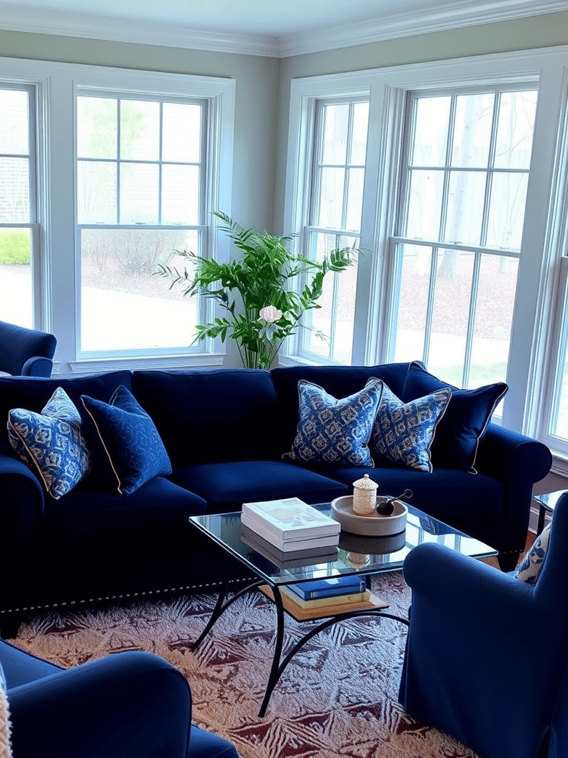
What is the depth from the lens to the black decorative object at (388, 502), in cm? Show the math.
Edge pixels: (375, 506), (412, 496)
True size across the view ≈ 13.4 cm
Size in the image = √((412 − 375)² + (506 − 496)²) = 38 px
Focal length ≈ 950 px
Depth = focal length × true size ÷ size in the image = 950 × 13.4 ÷ 38 = 335.0 cm
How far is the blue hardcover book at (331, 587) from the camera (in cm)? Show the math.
Edge pixels: (290, 590), (364, 581)
True size across the view ≈ 25.5 cm
Size in the image = √((364 − 290)² + (590 − 581)²) = 75 px
Depth = focal length × true size ÷ size in the image = 950 × 25.5 ÷ 75 = 323.0 cm
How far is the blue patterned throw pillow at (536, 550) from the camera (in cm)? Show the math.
Edge pixels: (550, 522), (525, 582)
True size across the view ≈ 18.2 cm
Size in the image = √((550 − 525)² + (582 − 522)²) = 65 px
Depth = focal length × true size ÷ size in the image = 950 × 18.2 ÷ 65 = 266.0 cm
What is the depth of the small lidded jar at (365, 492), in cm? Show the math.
Edge pixels: (366, 474), (362, 515)
True size across the view ≈ 14.5 cm
Size in the image = √((366 − 362)² + (515 − 474)²) = 41 px
Depth = focal length × true size ÷ size in the image = 950 × 14.5 ÷ 41 = 336.0 cm
